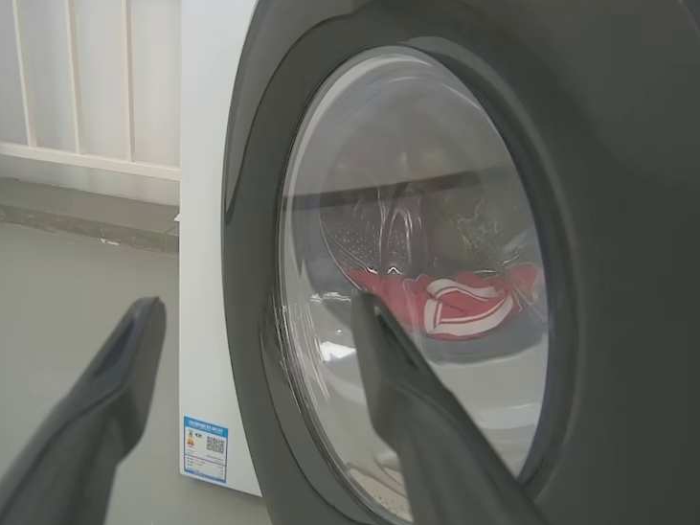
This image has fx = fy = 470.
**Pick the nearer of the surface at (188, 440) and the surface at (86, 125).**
surface at (188, 440)

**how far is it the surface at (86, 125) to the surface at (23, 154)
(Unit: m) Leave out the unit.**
0.30

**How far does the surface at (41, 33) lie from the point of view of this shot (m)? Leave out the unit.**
1.35

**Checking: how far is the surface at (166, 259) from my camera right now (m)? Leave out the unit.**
1.41

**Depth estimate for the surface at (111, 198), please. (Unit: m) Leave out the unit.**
1.62

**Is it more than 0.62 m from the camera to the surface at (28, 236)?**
yes

